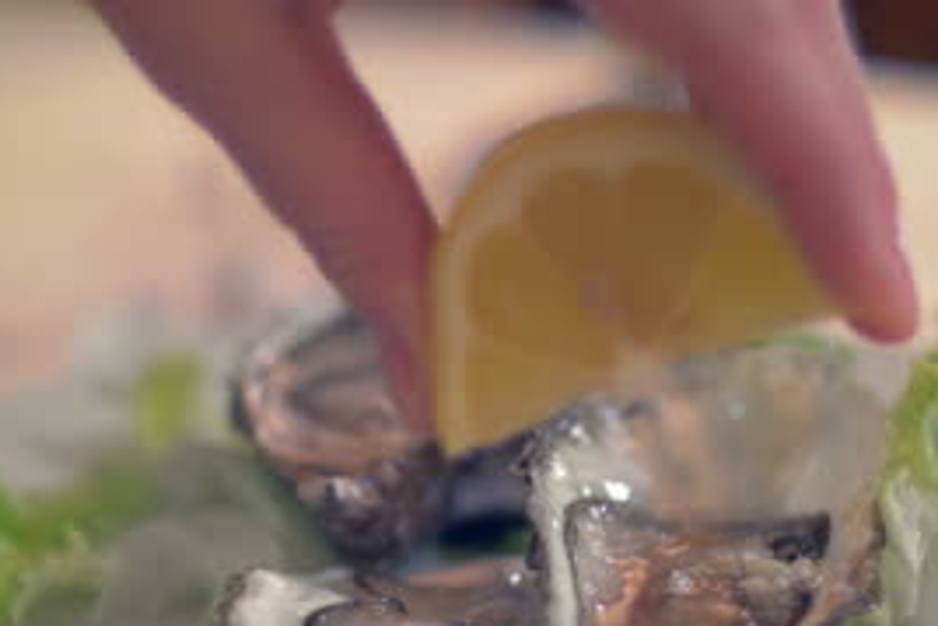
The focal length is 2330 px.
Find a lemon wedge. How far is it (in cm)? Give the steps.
Pixel: (600, 267)
Edges: (432, 340), (764, 194)
Size in pixels = √((764 - 432)² + (340 - 194)²) = 363 px
Real size ≈ 5.1 cm
Distance = focal length × real size / size in pixels = 2330 × 5.1 / 363 = 32.7 cm
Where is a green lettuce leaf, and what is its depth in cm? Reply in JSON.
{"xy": [43, 522], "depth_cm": 39.1}
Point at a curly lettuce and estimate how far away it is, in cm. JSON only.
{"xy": [925, 498], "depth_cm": 34.6}
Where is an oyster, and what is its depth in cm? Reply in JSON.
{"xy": [708, 554], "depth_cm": 35.1}
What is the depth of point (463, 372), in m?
0.33
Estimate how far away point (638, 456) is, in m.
0.39
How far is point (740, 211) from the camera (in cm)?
31.8
